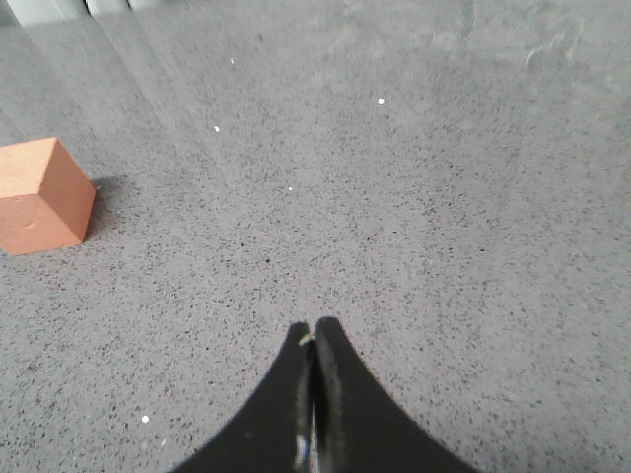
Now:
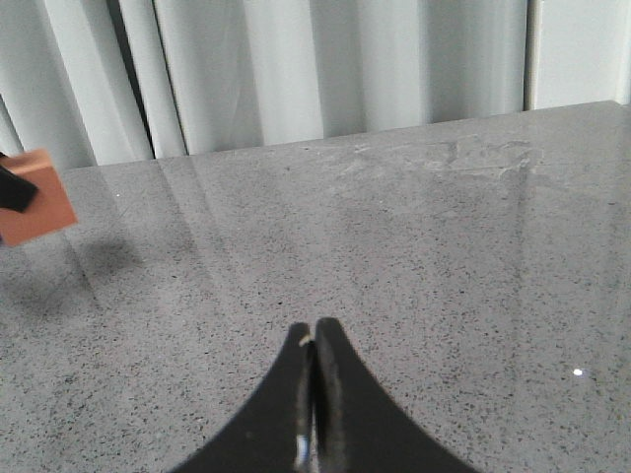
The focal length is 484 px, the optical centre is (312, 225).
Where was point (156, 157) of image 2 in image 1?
[91, 13]
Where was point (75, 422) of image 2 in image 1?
[48, 426]
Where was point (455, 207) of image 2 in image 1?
[472, 113]
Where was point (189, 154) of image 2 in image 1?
[133, 8]
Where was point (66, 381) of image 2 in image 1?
[29, 369]
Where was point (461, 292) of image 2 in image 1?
[482, 250]
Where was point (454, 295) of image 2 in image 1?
[473, 254]
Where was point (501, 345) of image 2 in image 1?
[528, 331]
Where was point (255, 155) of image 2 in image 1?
[217, 12]
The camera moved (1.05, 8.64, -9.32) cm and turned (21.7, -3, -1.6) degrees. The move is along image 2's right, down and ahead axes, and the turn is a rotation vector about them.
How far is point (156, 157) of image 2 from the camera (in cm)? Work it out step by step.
Same point in image 1: (91, 13)
Lens distortion: small
Without the rotation = (91, 13) rotated by (-21.7, 3, 1.6) degrees = (141, 206)
Parallax in y = 206 - 157 = 49 px
Pixels from centre = 206 - 225 = -19 px
Depth = (focal length * move down - pixels from centre * move ahead) / parallax = (484 * 8.64 - (-19) * (-9.32)) / 49 = (4181.76 - 177.08) / 49 = 4004.68 / 49 = 81.7 cm
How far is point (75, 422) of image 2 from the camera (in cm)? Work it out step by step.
Same point in image 1: (48, 426)
Lens distortion: small
Without the rotation = (48, 426) rotated by (-21.7, 3, 1.6) degrees = (3, 674)
Parallax in y = 674 - 422 = 252 px
Pixels from centre = 674 - 225 = 449 px
Depth = (focal length * move down - pixels from centre * move ahead) / parallax = (484 * 8.64 - 449 * (-9.32)) / 252 = (4181.76 - (-4184.68)) / 252 = 8366.44 / 252 = 33.2 cm
